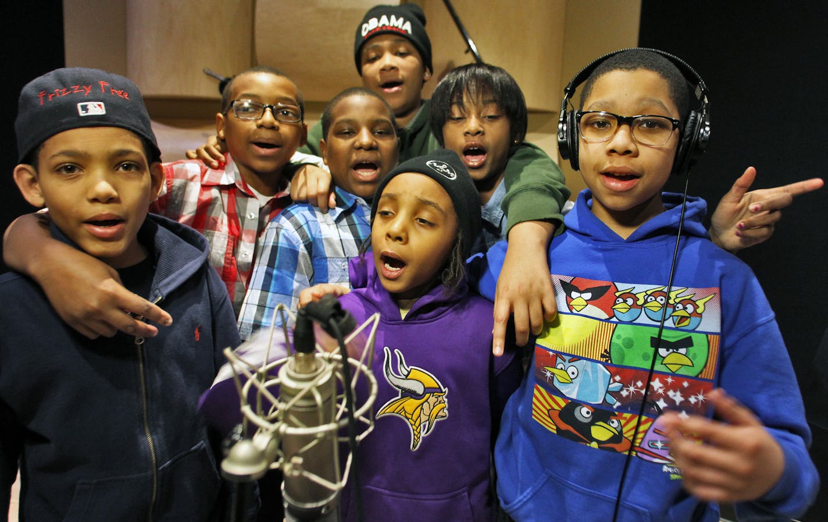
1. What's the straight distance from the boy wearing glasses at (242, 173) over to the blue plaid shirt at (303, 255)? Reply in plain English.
The boy wearing glasses at (242, 173) and the blue plaid shirt at (303, 255) are 27.7 centimetres apart.
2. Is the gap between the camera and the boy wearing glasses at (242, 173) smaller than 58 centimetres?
No
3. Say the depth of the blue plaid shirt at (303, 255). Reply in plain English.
The range from the camera to the blue plaid shirt at (303, 255) is 99.5 centimetres.
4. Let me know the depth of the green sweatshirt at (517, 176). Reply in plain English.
The estimated depth of the green sweatshirt at (517, 176) from the camera is 102.0 centimetres.
